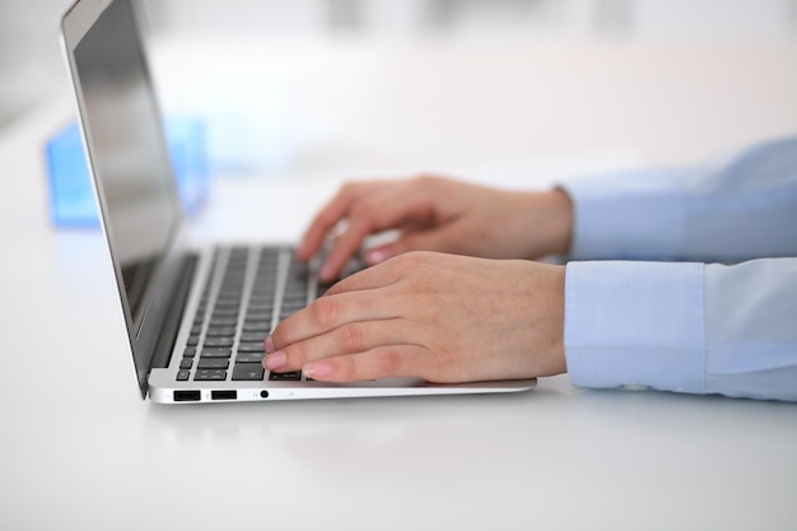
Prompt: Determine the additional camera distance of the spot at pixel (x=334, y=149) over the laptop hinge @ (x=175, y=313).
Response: 41.2 cm

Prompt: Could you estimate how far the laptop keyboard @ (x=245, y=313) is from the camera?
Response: 90.6 cm

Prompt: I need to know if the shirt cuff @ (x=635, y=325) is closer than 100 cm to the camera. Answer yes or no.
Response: yes

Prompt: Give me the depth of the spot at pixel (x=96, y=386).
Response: 84.1 cm

